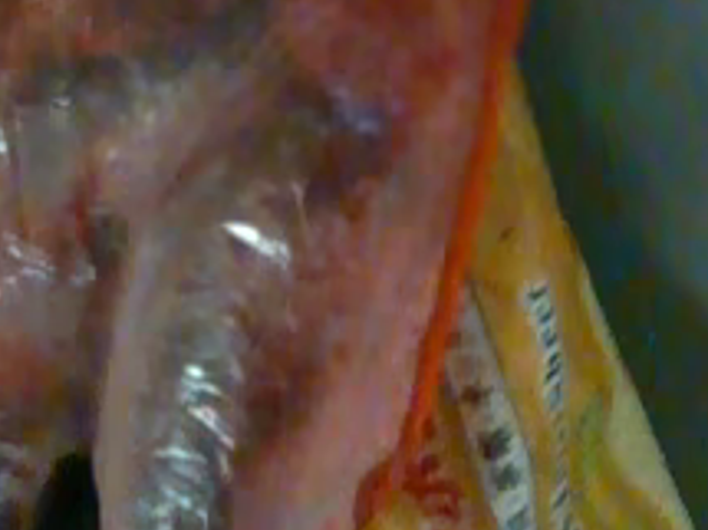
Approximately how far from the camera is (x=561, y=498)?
0.401ft

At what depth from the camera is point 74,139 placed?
0.099m

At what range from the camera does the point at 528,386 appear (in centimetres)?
11.9

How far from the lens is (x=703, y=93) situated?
0.128m

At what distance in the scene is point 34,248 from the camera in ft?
0.329

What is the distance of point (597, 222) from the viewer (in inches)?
5.28

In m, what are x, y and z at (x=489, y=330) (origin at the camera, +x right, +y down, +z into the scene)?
(0.013, 0.007, 0.116)

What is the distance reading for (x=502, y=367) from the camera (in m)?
0.117

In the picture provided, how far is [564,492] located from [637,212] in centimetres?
3.4

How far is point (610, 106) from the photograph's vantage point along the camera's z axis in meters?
0.130

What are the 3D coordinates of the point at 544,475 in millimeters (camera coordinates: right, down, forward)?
(19, 22, 121)

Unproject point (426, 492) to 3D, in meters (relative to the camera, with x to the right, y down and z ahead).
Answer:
(0.007, 0.023, 0.117)

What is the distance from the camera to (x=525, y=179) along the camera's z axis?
118 mm
